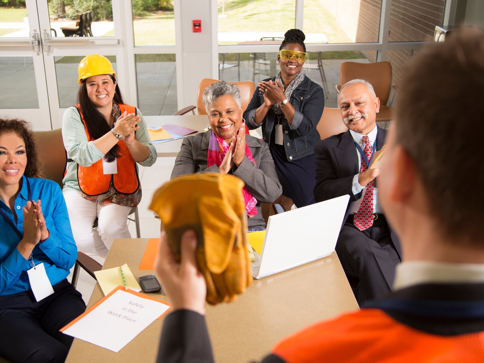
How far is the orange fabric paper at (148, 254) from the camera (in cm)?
190.5
